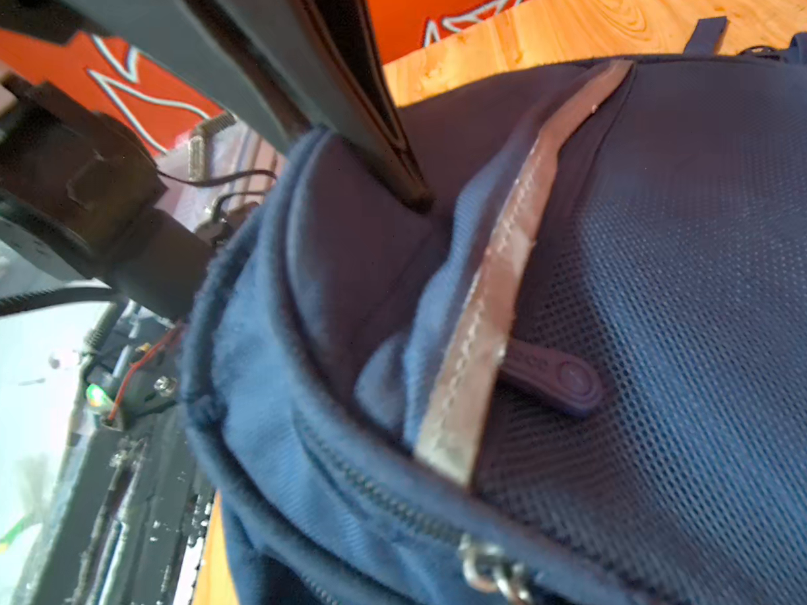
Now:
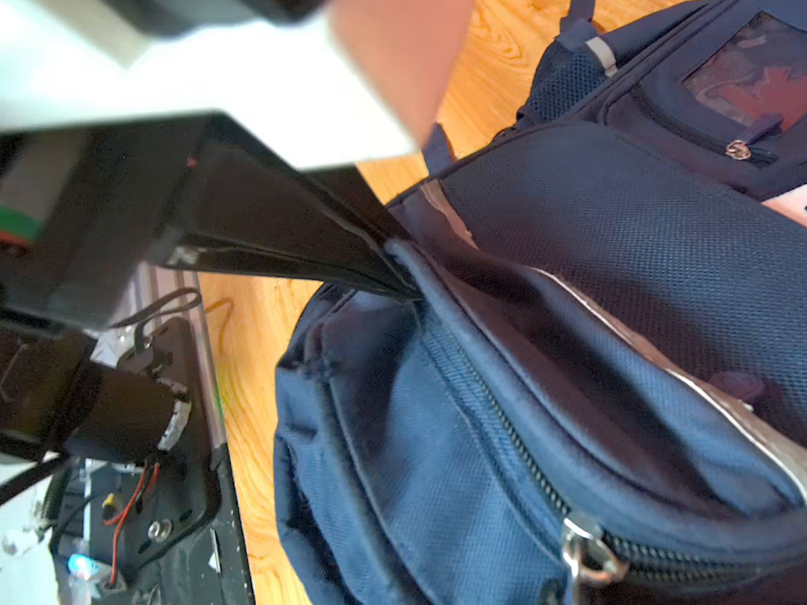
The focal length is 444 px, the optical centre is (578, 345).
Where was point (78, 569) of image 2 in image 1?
[93, 398]
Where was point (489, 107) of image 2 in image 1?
hidden
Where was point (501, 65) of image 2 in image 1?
[621, 37]
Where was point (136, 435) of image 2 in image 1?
[177, 291]
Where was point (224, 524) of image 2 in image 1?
hidden
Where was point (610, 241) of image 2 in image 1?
[663, 168]
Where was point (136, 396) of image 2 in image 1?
[187, 255]
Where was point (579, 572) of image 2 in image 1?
moved
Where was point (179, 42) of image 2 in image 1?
out of view
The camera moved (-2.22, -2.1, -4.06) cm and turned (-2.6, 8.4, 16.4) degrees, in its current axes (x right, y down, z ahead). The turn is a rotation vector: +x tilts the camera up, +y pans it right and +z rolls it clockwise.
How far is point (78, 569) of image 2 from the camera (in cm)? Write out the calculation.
In image 1: (93, 398)
Lens distortion: small, but non-square pixels can throw off triangulation
Depth by eye ≈ 32.3 cm
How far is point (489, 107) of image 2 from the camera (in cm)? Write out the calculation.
In image 1: hidden, so can't triangulate
Depth by eye ≈ 42.0 cm
